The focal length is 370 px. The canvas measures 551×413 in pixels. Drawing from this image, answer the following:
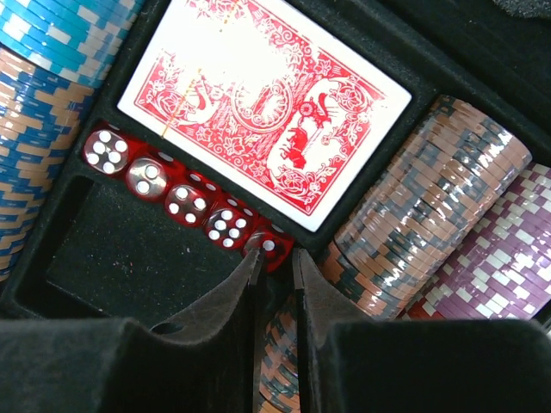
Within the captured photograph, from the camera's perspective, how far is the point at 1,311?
16.6 cm

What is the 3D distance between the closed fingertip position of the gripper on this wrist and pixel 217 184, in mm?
38

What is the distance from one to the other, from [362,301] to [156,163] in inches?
3.68

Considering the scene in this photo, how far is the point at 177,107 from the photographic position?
14.1cm

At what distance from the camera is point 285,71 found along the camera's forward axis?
0.444ft

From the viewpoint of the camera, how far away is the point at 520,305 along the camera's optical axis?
13.1 centimetres

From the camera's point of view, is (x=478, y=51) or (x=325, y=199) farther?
(x=325, y=199)

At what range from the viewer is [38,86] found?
0.406 ft

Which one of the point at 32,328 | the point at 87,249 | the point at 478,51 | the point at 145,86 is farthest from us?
the point at 87,249

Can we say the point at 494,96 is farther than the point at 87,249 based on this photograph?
No

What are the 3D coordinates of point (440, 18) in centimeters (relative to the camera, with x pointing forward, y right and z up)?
(11.4, 5.2, 5.9)

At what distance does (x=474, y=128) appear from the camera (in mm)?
118

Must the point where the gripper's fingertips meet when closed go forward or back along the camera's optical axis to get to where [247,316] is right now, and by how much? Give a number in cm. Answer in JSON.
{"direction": "back", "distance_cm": 5.5}

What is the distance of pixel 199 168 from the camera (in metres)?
0.148

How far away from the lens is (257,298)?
11.5 centimetres

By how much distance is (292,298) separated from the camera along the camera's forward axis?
0.154m

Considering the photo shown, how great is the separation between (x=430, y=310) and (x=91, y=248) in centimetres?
15.3

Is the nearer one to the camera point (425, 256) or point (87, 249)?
point (425, 256)

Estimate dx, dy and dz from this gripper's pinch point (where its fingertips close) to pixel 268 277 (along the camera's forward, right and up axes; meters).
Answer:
(0.007, -0.005, -0.010)

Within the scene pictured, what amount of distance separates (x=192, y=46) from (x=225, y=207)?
0.060m

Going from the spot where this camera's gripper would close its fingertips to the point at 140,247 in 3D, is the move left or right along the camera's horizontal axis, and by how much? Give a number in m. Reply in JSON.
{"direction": "left", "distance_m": 0.065}

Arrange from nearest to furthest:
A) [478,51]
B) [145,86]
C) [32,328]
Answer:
[32,328] < [478,51] < [145,86]

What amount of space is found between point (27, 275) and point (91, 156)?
0.068 metres

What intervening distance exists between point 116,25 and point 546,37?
0.138 meters

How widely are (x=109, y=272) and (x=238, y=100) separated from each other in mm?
106

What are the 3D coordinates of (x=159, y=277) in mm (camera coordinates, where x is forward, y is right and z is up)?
(181, -55, -34)

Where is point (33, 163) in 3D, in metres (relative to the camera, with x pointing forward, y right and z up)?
(0.136, -0.086, 0.015)
